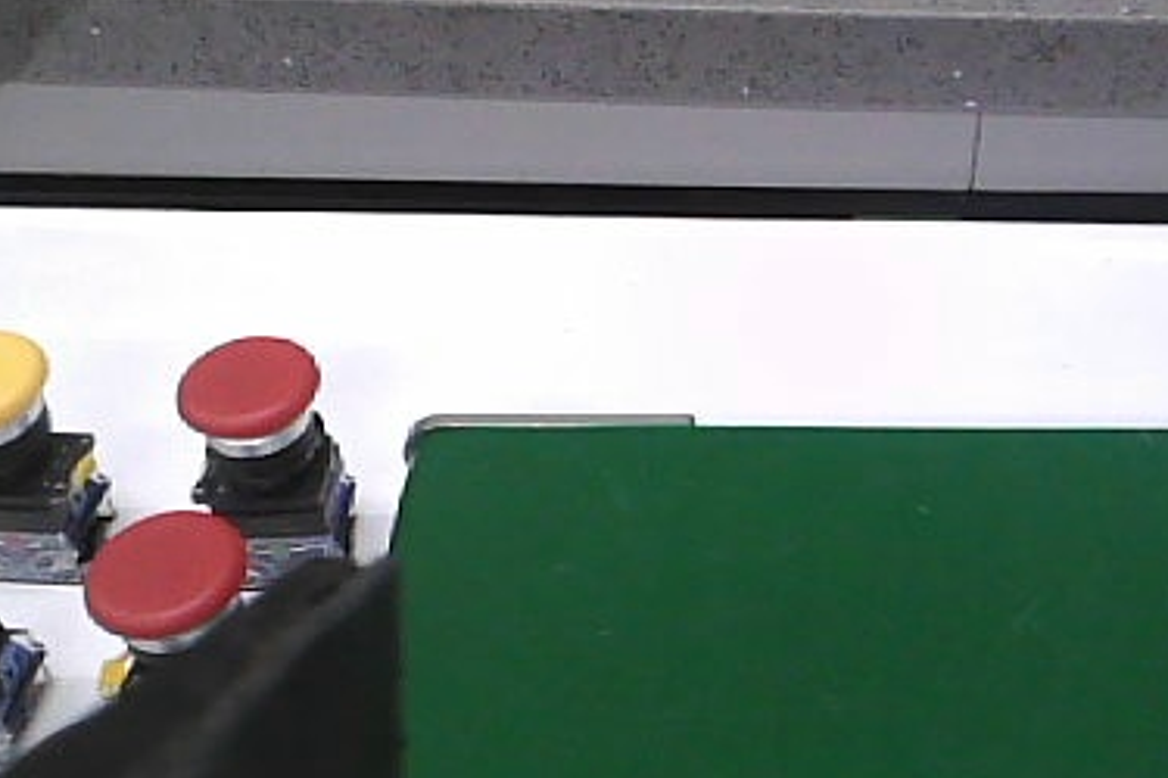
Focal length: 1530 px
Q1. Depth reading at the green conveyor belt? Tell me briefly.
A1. About 0.363 m.

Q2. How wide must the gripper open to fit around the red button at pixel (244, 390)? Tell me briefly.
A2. 0.037 m wide.

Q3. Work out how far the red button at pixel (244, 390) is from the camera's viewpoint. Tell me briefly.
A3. Looks like 0.425 m.

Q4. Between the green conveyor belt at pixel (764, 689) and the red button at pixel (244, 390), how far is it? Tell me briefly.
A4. Roughly 0.171 m in a straight line.

